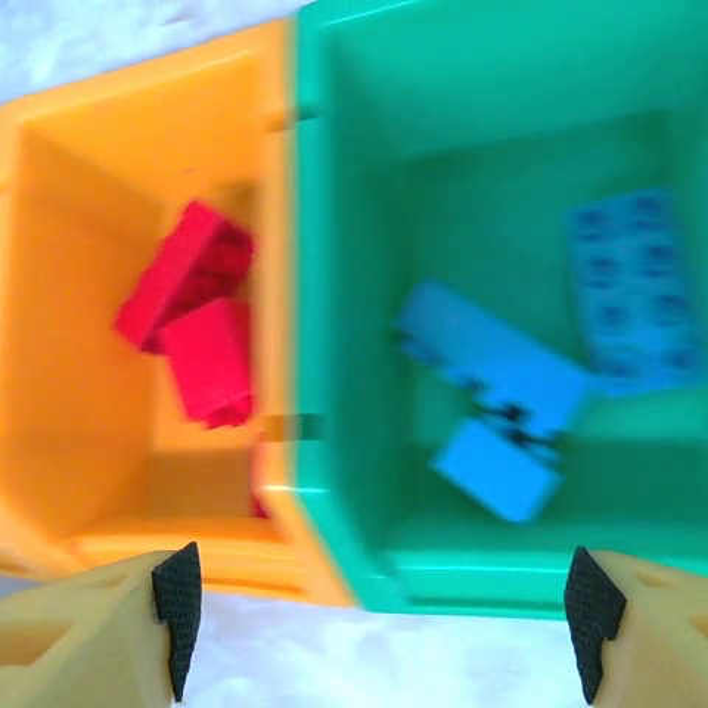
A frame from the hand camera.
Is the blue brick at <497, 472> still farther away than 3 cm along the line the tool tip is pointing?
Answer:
Yep.
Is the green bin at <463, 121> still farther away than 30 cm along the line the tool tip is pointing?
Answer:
Nope.
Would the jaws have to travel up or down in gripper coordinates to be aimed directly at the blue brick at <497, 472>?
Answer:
Down.
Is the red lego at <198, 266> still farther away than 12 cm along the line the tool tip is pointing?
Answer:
Yep.
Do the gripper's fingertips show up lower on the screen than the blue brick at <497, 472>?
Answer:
Yep.
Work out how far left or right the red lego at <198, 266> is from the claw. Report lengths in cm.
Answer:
7.1 cm left.
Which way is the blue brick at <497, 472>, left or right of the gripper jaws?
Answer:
Right.
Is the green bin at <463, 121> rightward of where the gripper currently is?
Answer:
Yep.
